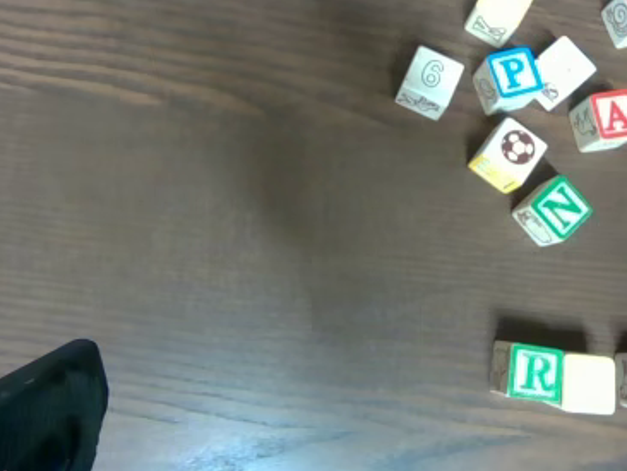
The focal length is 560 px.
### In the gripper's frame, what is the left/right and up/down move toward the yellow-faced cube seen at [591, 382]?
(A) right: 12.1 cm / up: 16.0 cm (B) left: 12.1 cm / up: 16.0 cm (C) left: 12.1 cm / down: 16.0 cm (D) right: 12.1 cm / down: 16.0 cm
(D)

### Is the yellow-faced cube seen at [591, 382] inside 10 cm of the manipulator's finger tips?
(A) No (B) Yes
(A)

